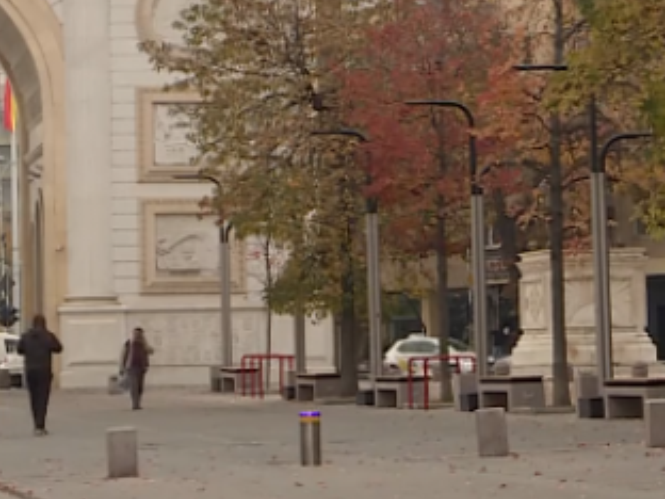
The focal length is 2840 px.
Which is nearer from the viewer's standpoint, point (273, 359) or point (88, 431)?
point (88, 431)

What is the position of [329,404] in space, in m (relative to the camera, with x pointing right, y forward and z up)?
(-0.06, 52.58, -2.86)

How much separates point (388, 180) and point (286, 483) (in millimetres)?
26521

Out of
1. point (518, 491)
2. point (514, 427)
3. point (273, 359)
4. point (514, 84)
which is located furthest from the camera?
point (273, 359)

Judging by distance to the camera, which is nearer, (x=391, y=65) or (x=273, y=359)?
(x=391, y=65)

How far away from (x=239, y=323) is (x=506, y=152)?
47.9 feet

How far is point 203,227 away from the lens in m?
67.2

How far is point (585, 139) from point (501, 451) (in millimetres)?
21242

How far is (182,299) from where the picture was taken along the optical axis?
67231 mm

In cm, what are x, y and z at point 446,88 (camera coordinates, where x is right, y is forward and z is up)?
(218, 5438, 308)

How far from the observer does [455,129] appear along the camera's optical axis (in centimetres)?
5448

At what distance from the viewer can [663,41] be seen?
3587 cm

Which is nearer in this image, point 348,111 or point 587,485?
point 587,485

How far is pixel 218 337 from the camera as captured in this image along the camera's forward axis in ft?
221

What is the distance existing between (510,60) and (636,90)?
16.1 meters

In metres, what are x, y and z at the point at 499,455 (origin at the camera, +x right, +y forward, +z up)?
(1.71, 29.10, -2.10)

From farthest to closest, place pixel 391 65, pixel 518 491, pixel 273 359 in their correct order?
pixel 273 359, pixel 391 65, pixel 518 491

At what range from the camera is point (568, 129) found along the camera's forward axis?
48.0 m

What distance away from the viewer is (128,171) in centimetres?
6708

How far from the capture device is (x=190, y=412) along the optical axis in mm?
48964

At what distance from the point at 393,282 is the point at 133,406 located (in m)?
11.5

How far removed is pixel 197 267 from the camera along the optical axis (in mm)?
67230

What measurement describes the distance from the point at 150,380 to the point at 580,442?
34940 mm
